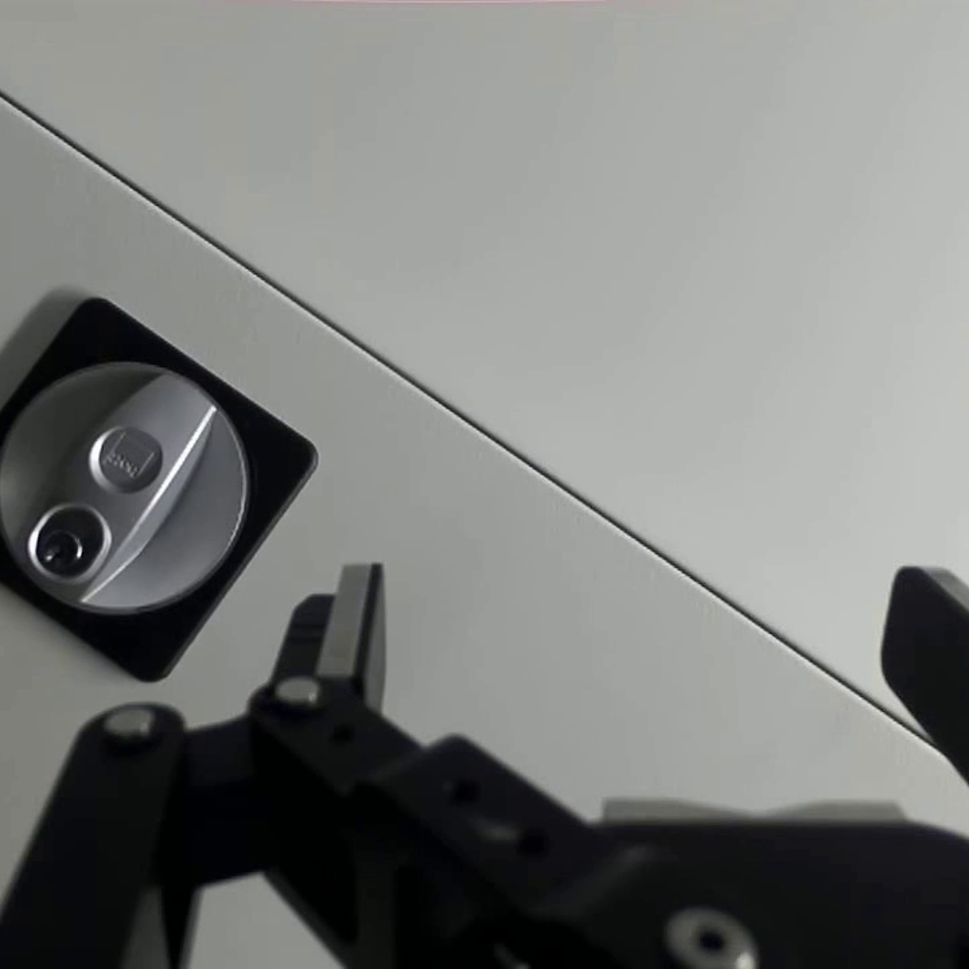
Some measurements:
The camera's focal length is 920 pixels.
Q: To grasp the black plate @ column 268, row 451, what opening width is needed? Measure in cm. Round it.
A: Roughly 9 centimetres.
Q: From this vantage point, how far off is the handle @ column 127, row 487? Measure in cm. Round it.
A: Depth: 28 centimetres.
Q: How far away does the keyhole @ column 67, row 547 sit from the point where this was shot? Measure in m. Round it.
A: The keyhole @ column 67, row 547 sits about 0.27 metres away.
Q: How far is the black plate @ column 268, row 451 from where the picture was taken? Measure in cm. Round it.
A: I'd say 29 centimetres.
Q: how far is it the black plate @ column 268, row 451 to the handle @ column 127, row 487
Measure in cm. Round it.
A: It's about 4 centimetres.
